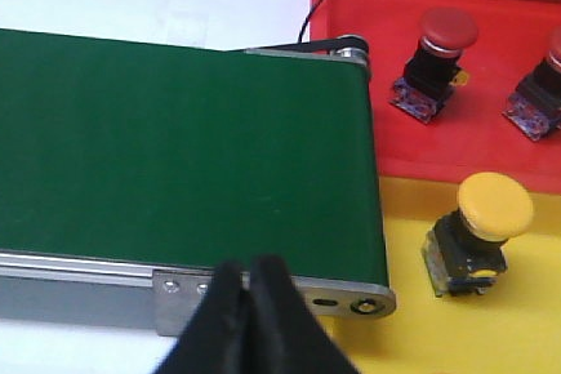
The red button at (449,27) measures 35 mm across.
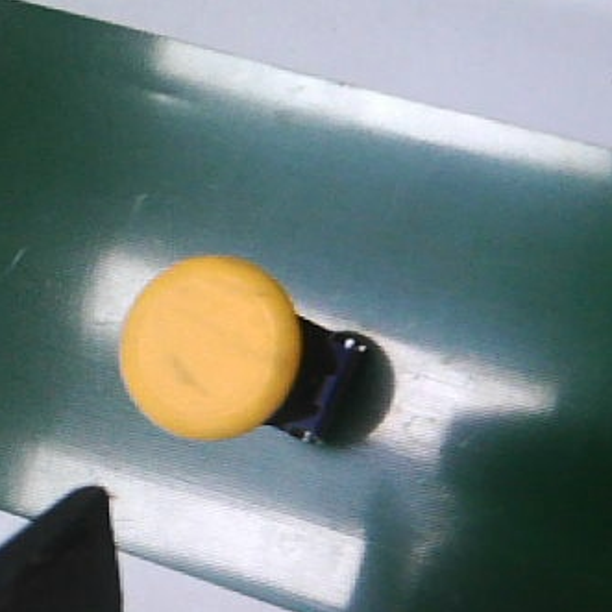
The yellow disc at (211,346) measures 36 mm across.
